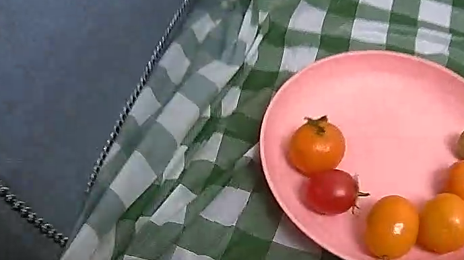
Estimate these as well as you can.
Once the photo is flipped top to bottom, which side of the frame holds the small red tomato at 330,191, right or left?
1: right
2: left
1
When resizing the outline of the pink plate at 401,109 to match the small red tomato at 330,191, would a scale factor above 1 be an error?
1: no
2: yes
2
Standing equally far from each, which of the small red tomato at 330,191 or the pink plate at 401,109 would call for the shorter focal length to fill the shot?
1: the pink plate
2: the small red tomato
1
